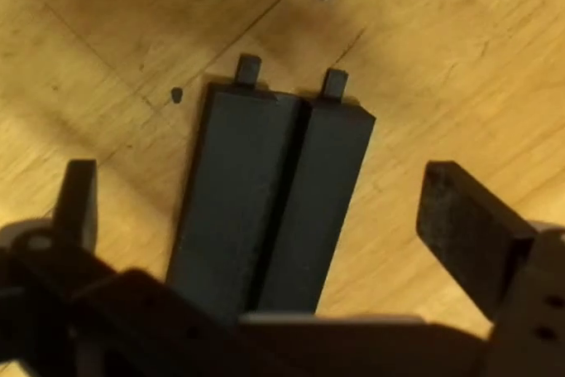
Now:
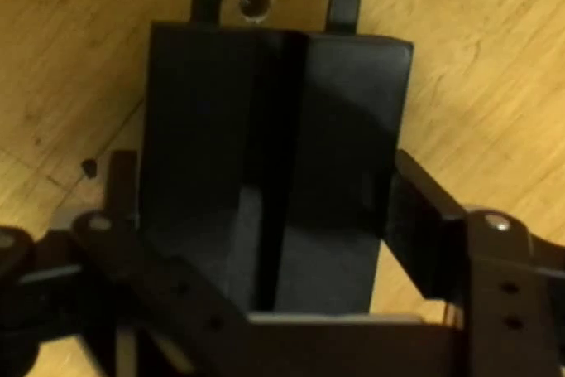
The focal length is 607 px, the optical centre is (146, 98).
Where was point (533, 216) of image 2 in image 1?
[506, 187]
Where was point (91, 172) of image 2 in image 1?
[177, 98]
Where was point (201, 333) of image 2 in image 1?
on the gripper
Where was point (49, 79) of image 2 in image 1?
[160, 20]
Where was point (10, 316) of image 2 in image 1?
on the gripper
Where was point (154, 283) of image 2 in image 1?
on the gripper
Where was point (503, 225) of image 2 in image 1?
on the gripper
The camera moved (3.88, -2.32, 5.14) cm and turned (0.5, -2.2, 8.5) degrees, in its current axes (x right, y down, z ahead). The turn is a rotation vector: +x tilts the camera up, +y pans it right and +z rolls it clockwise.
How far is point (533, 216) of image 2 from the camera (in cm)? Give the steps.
In image 1: (506, 187)
Lens distortion: small
Corrected for the turn = (506, 187) rotated by (-0.5, 2.2, -8.5) degrees = (548, 137)
Parallax in y = 137 - 216 = -79 px
Pixels from centre = 137 - 98 = 39 px
Depth = (focal length × move down - pixels from centre × move ahead) / parallax = (607 × (-2.32) - 39 × 5.14) / (-79) = (-1408.24 - 200.46) / (-79) = -1608.7 / (-79) = 20.4 cm
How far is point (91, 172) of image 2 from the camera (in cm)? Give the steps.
In image 1: (177, 98)
Lens distortion: small
Corrected for the turn = (177, 98) rotated by (-0.5, 2.2, -8.5) degrees = (200, 97)
Parallax in x = 200 - 91 = 109 px
Pixels from centre = 200 - 146 = 54 px
Depth = (focal length × move right - pixels from centre × move ahead) / parallax = (607 × 3.88 - 54 × 5.14) / 109 = (2355.16 - 277.56) / 109 = 2077.6 / 109 = 19.1 cm
